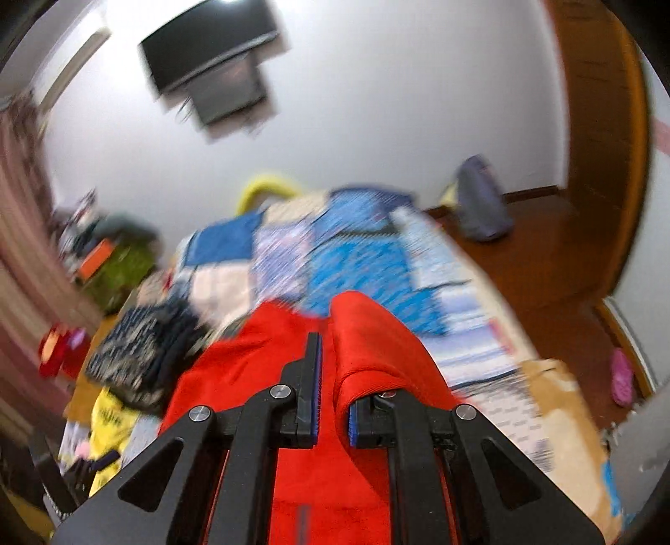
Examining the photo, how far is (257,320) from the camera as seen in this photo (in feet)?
1.46

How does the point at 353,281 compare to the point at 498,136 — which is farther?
the point at 498,136

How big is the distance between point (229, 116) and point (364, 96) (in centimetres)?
71.8

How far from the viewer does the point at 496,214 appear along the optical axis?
113.3cm

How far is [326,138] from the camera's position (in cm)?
123.3

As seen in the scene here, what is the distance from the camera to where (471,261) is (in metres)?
1.15

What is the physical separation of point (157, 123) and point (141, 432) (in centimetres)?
155.4

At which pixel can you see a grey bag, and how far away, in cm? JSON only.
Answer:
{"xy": [481, 206], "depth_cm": 116.1}

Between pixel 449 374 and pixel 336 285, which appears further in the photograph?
pixel 336 285

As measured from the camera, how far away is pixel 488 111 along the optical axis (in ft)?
3.45

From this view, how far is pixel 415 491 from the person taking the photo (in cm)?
3.9

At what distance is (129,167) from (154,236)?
21.26 inches

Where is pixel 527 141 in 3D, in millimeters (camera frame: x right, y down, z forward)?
(1310, -888, 1122)

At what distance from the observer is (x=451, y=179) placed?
1360 mm

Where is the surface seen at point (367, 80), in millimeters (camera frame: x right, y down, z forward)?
(208, -999, 1016)

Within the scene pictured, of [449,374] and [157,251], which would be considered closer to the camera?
[449,374]

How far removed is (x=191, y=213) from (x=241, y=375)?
1.44 m

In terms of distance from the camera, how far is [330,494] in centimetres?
21.6
